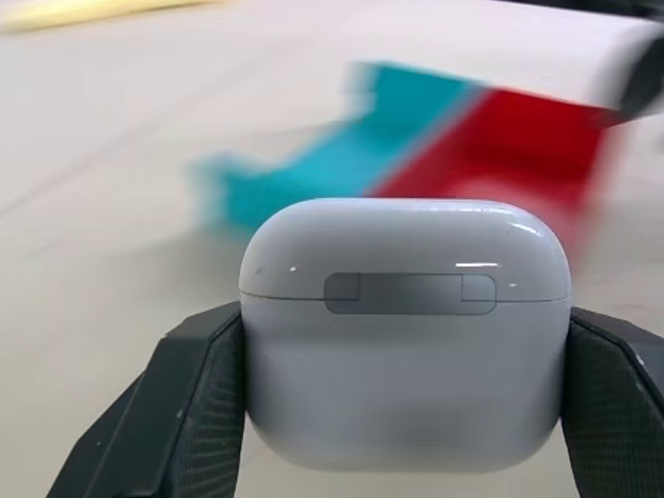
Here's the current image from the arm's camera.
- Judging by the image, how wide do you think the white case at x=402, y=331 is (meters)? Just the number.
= 0.05
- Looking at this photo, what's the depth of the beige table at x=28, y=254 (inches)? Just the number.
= 10
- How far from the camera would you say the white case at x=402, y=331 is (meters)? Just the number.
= 0.09
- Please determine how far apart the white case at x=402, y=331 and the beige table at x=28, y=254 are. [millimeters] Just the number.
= 232
